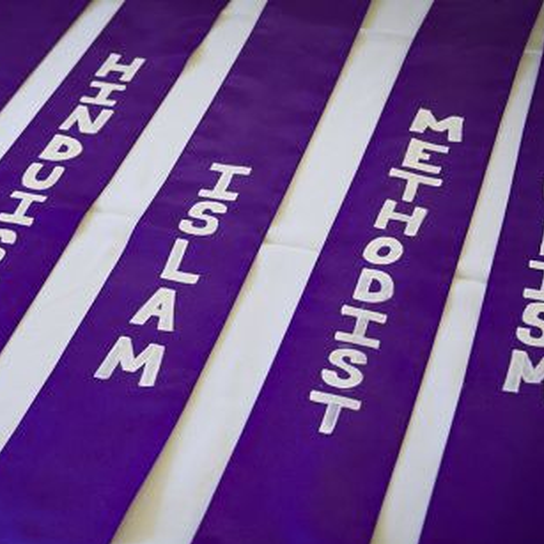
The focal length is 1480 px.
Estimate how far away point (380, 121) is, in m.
1.204
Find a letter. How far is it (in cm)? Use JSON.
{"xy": [132, 362], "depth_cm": 103.5}
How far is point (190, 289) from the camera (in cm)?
107.8
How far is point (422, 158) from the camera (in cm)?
116.6
